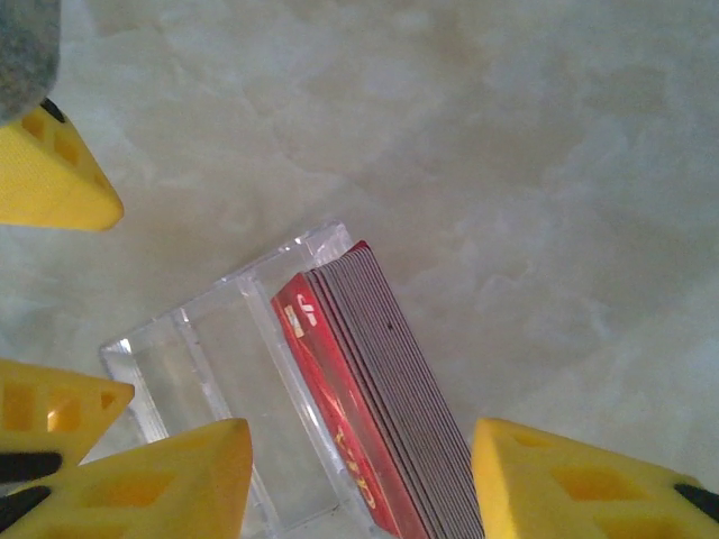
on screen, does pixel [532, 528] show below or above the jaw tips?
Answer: below
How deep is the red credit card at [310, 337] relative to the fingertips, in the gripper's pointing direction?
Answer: 44 millimeters
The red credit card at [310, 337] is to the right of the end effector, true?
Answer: no
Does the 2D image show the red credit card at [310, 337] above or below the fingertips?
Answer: above
